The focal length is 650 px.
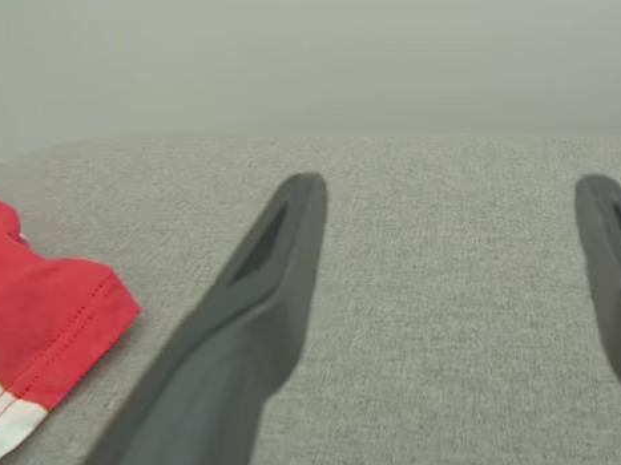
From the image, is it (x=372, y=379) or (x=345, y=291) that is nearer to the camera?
(x=372, y=379)

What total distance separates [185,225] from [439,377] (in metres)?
0.172

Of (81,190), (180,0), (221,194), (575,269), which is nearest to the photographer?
(575,269)

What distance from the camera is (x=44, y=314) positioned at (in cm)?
28.0

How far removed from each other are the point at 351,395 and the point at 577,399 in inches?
3.17

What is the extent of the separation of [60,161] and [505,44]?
16.76 inches

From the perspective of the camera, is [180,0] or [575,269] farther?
[180,0]

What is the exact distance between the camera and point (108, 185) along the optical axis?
425 mm

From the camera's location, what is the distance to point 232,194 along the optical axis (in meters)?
0.384

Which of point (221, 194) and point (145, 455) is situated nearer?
point (145, 455)

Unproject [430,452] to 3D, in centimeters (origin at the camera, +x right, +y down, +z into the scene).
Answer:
(4.0, 7.2, 21.9)

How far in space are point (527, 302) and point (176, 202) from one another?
0.207 metres

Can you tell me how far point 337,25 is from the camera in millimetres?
688

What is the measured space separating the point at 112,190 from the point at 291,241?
1.122 ft

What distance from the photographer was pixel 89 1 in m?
0.752

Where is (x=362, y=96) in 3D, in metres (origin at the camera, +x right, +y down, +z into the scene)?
(0.057, -0.152, 0.728)

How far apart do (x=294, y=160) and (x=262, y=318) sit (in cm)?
34.2

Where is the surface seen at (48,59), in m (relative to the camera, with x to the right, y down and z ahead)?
(-0.294, -0.201, 0.812)

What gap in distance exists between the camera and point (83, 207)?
40.0cm

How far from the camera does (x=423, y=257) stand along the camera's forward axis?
30.3 centimetres

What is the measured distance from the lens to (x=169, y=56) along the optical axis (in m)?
0.767

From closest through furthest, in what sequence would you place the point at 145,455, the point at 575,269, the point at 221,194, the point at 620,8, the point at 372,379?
the point at 145,455
the point at 372,379
the point at 575,269
the point at 221,194
the point at 620,8

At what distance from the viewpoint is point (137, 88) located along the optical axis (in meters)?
0.802
